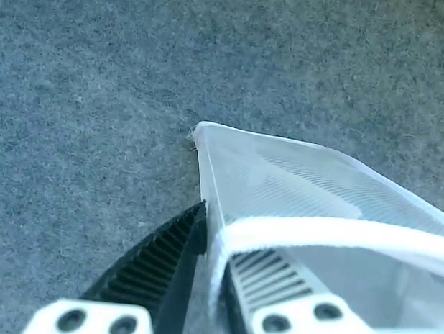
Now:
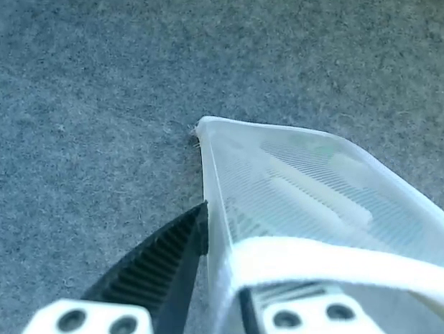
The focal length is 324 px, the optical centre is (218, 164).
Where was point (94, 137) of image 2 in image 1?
[110, 113]
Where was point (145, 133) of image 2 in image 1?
[161, 117]
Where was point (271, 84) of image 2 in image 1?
[290, 89]
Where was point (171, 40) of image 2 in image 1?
[198, 30]
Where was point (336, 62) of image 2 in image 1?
[353, 77]
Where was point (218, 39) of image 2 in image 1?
[245, 36]
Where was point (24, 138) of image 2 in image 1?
[41, 104]
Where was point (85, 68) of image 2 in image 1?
[109, 44]
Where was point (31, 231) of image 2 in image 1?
[35, 197]
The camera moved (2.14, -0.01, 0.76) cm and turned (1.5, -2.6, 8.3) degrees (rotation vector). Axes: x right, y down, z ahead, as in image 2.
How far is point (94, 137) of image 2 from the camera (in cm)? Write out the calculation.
In image 1: (110, 113)
Lens distortion: small
With the camera's turn undone = (110, 113) rotated by (-1.5, 2.6, -8.3) degrees = (121, 137)
Disparity in x = 121 − 94 = 27 px
Pixels from centre = 121 − 218 = -97 px
Depth = (focal length × move right − pixels from centre × move ahead) ÷ disparity = (324 × 2.14 − (-97) × 0.76) ÷ 27 = (693.36 − (-73.72)) ÷ 27 = 767.08 ÷ 27 = 28.4 cm
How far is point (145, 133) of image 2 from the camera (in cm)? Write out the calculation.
In image 1: (161, 117)
Lens distortion: small
With the camera's turn undone = (161, 117) rotated by (-1.5, 2.6, -8.3) degrees = (171, 133)
Disparity in x = 171 − 145 = 26 px
Pixels from centre = 171 − 218 = -47 px
Depth = (focal length × move right − pixels from centre × move ahead) ÷ disparity = (324 × 2.14 − (-47) × 0.76) ÷ 26 = (693.36 − (-35.72)) ÷ 26 = 729.08 ÷ 26 = 28.0 cm
